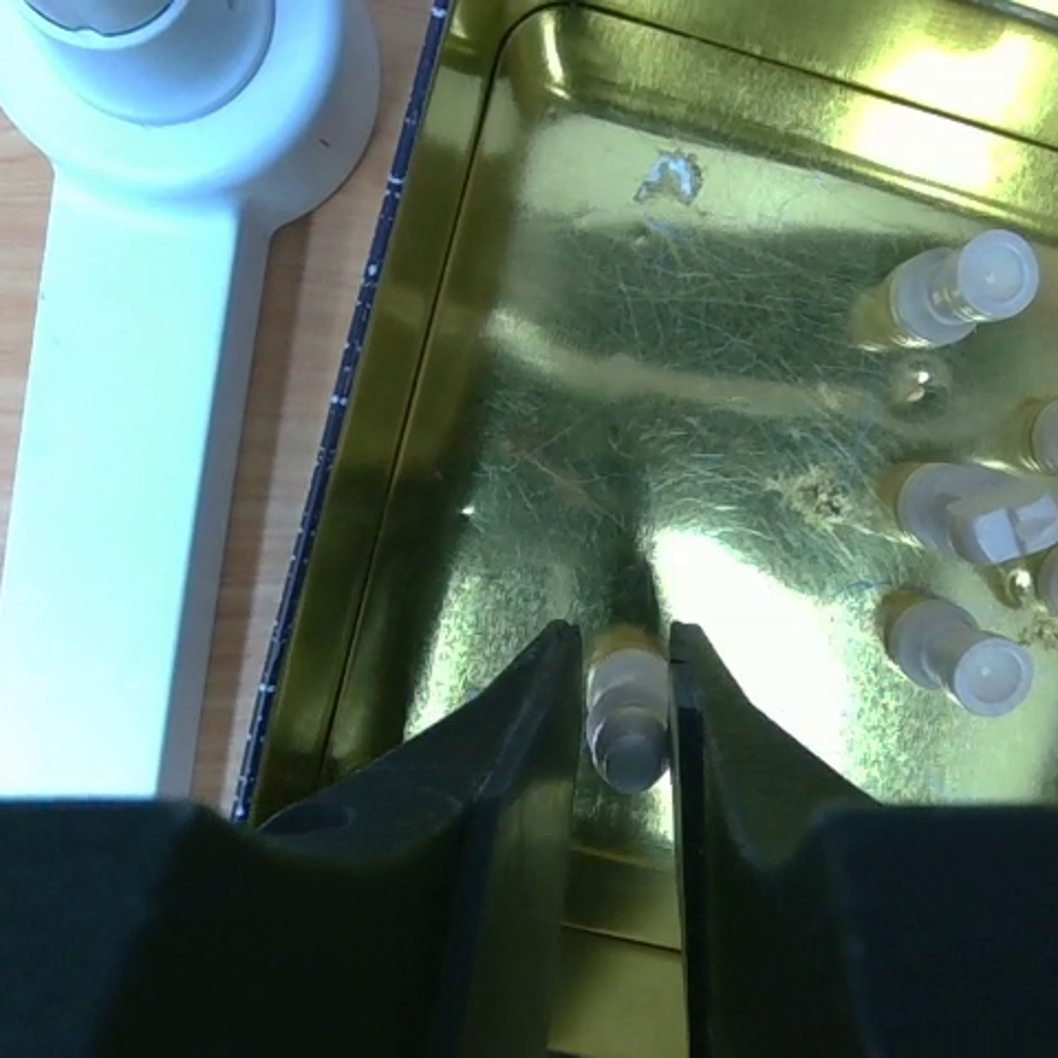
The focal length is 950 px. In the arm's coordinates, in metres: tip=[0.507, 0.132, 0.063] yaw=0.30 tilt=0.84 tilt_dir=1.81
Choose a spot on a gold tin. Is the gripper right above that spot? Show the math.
Gold tin: at (633, 417)
Going straight down, the gripper lands at: (619, 621)
Offset right in the image ≈ 0.003 m
Offset up in the image ≈ 0.039 m
Image right, in the arm's axes = (cos(yaw), sin(yaw)) = (cos(0.30), sin(0.30)) = (0.955, 0.296)
Image up, in the arm's axes = (-sin(yaw), cos(yaw)) = (-0.296, 0.955)
Move = offset right * image right + offset up * image up = 0.003 * (0.955, 0.296) + 0.039 * (-0.296, 0.955) = (-0.009, 0.038) m
Goal = tip + move = (0.507, 0.132) + (-0.009, 0.038) = (0.498, 0.170) m
Distance to move = sqrt((-0.009)^2 + 0.038^2) = 0.039 m
Lined up (within 0.02 m)? 0.039 >= 0.02, so no
